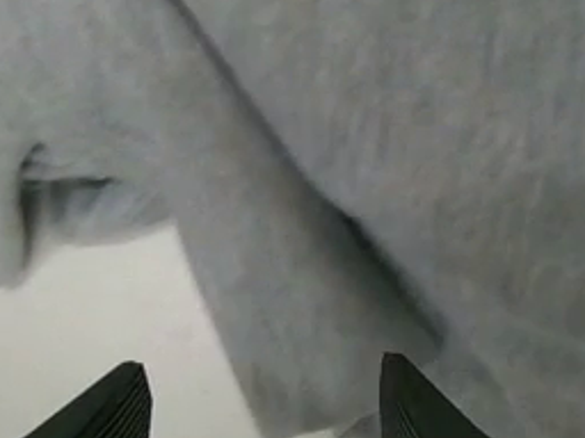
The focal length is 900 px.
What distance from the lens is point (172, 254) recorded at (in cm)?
24.7

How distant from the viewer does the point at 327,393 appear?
18.7 cm

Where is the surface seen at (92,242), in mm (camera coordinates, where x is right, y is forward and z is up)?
(-58, 263, -7)

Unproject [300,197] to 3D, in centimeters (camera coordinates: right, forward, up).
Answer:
(0.2, 18.9, 0.4)

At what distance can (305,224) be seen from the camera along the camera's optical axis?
0.19m

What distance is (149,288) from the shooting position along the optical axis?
0.25 m

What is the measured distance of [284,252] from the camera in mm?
187

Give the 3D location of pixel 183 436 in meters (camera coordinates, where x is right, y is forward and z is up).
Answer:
(-0.031, 0.254, -0.062)

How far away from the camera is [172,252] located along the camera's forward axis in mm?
246

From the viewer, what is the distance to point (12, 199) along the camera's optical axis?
10.16 inches

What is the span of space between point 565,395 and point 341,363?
4.5cm

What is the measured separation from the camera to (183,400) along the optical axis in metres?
0.25

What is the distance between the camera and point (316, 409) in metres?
0.19
